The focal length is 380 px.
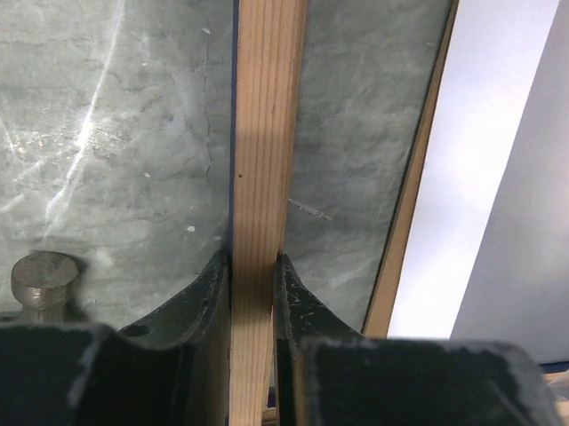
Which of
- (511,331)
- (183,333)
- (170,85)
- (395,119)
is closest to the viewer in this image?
(183,333)

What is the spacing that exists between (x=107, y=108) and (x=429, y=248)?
0.452 ft

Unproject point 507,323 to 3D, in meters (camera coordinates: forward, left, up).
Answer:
(0.208, -0.119, -0.059)

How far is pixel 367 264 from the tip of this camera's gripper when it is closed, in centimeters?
5.2

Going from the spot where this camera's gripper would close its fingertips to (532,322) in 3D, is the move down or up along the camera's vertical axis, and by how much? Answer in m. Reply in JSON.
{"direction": "down", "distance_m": 0.042}

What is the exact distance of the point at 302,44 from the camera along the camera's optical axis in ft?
0.37

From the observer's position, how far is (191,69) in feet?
0.38

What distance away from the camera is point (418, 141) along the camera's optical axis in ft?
0.47

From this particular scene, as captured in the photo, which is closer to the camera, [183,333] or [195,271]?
[183,333]

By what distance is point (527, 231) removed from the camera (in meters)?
0.18

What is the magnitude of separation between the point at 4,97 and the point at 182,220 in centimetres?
6.6

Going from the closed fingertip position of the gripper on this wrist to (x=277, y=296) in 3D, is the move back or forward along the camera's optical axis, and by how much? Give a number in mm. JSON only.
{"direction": "back", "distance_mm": 45}

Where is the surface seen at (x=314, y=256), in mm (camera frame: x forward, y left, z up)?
(162, -12, -18)

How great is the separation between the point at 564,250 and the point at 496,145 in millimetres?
80

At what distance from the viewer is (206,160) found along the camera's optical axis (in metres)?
0.13

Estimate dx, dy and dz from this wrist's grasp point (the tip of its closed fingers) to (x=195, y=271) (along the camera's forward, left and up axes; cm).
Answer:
(0.4, 2.5, -0.5)

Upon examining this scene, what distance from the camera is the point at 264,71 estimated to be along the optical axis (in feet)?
0.34

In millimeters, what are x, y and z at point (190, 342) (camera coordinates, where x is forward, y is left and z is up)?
(65, 16, -22)

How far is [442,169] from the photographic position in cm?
15.0

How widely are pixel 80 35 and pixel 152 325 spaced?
0.08m

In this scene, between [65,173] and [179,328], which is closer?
[179,328]

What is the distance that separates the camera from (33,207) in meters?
0.13

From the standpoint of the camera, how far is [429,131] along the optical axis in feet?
0.47

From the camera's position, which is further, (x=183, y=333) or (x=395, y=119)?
(x=395, y=119)

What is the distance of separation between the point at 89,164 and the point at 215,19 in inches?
2.40

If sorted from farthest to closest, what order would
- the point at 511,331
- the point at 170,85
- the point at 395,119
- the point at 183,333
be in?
the point at 511,331 > the point at 395,119 > the point at 170,85 > the point at 183,333

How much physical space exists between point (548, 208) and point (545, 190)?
0.01m
